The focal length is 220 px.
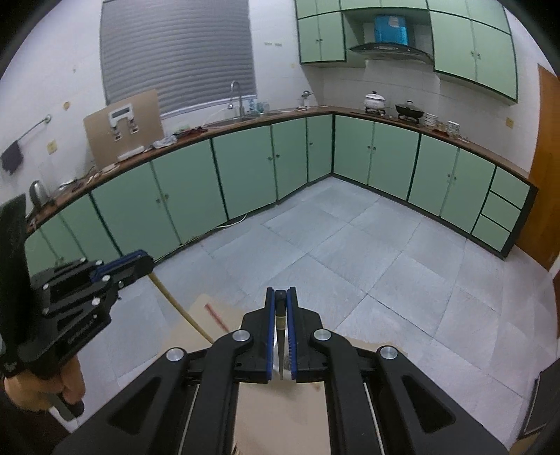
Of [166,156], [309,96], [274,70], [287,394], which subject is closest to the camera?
[287,394]

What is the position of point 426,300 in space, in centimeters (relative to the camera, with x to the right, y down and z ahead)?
(89.1, 37.6, 104.7)

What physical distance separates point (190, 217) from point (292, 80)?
191.9 cm

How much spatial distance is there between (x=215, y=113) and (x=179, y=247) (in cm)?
124.7

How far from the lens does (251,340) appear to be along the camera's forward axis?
0.07 metres

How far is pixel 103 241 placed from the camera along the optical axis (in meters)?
1.04

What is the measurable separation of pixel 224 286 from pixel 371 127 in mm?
1848

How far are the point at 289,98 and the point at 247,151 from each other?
3.875 ft

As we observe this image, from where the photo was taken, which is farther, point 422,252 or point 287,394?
point 422,252

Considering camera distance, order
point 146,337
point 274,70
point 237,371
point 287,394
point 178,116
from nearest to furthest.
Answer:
point 237,371
point 287,394
point 146,337
point 178,116
point 274,70

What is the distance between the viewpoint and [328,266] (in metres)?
1.34

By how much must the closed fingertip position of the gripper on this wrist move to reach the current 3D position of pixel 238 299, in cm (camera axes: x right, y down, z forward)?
(-24.1, 31.5, 105.9)

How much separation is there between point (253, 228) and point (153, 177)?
865 millimetres

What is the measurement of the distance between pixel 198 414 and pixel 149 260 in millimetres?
154

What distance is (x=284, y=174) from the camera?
1849 mm

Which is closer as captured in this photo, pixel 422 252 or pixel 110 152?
pixel 110 152

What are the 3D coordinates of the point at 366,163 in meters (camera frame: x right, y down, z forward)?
(0.874, -0.760, 1.953)

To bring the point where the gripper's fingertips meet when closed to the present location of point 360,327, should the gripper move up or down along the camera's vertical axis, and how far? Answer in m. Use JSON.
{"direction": "down", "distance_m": 0.425}

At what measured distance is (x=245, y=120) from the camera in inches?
60.75

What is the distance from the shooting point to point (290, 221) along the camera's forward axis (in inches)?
69.02

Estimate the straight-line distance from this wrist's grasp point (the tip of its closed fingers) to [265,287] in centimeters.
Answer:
115.0

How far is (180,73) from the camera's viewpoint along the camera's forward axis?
4.110 feet

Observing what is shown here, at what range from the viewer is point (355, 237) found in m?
1.54

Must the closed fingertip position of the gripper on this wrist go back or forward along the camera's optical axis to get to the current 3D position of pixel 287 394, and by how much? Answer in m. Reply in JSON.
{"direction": "forward", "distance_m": 0.251}

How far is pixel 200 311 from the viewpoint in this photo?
56.1 cm

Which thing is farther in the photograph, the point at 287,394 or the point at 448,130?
the point at 448,130

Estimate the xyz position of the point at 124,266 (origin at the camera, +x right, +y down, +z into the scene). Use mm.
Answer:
(-125, 23, 140)
